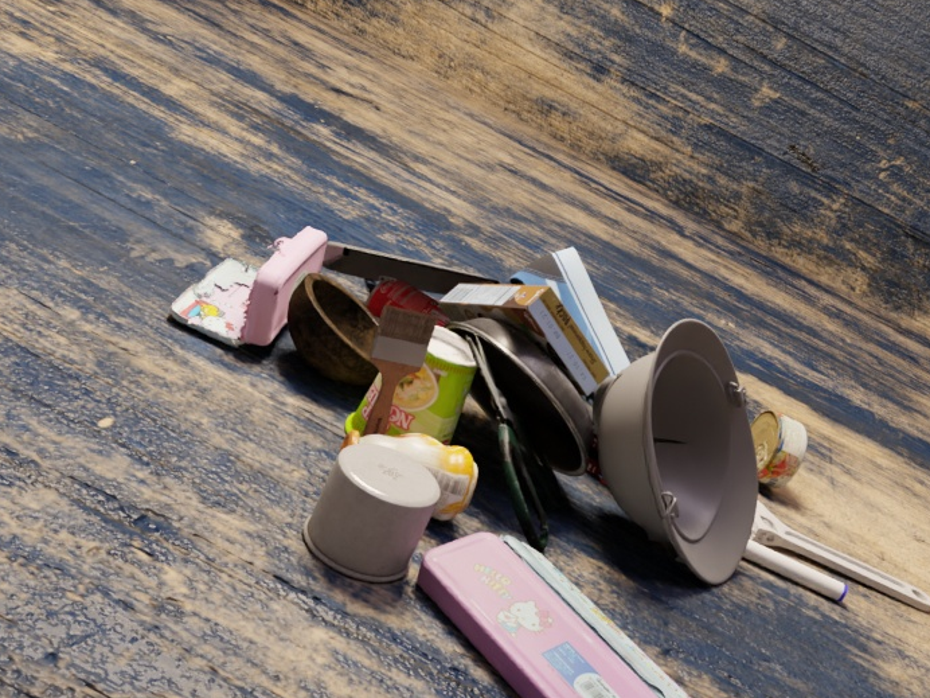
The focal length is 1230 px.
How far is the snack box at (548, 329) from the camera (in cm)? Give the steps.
Edges: (457, 284), (609, 378)
True size parallel to the image plane ≈ 16.9 cm
Size in pixels = √((609 - 457)² + (378 - 284)²) = 179 px
Distance from the camera = focal length · true size / size in pixels = 1230 · 16.9 / 179 = 116.1 cm
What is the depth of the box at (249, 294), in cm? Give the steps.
Edges: (307, 226), (229, 345)
True size parallel to the image plane ≈ 13.8 cm
Size in pixels = √((307 - 229)² + (345 - 226)²) = 142 px
Distance from the camera = focal length · true size / size in pixels = 1230 · 13.8 / 142 = 119.5 cm
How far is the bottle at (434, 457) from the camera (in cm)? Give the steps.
Edges: (349, 431), (458, 515)
True size parallel to the image plane ≈ 11.1 cm
Size in pixels = √((458 - 349)² + (515 - 431)²) = 138 px
Distance from the camera = focal length · true size / size in pixels = 1230 · 11.1 / 138 = 98.9 cm
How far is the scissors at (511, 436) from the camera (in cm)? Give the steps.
Edges: (470, 329), (545, 551)
True size parallel to the image plane ≈ 20.0 cm
Size in pixels = √((545 - 470)² + (551 - 329)²) = 234 px
Distance from the camera = focal length · true size / size in pixels = 1230 · 20.0 / 234 = 105.1 cm
